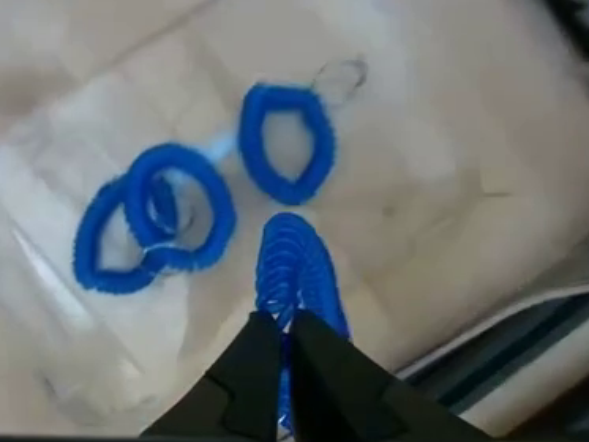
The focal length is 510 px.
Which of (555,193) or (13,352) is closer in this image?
(13,352)

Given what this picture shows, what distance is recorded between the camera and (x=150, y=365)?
235 millimetres

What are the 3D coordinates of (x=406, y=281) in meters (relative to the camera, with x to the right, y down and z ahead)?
(0.053, 0.030, 0.255)

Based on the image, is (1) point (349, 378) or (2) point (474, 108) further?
(2) point (474, 108)

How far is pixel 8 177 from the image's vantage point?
0.22 metres

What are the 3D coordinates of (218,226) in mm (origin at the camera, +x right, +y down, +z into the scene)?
(-34, 3, 227)

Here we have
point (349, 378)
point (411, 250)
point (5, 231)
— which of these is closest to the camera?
point (349, 378)

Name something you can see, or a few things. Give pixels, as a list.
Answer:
- blue spring keychain [297,275]

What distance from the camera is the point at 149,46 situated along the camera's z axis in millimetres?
232

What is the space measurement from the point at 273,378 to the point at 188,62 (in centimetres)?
19.5

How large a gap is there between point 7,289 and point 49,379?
0.05 meters

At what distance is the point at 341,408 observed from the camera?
6.5 centimetres

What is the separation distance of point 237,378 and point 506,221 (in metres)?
0.22

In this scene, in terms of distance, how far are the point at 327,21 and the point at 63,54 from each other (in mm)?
123

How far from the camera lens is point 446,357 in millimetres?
257

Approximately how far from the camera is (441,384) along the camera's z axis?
0.25 meters

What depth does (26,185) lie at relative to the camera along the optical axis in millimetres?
224

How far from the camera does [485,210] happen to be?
10.25 inches
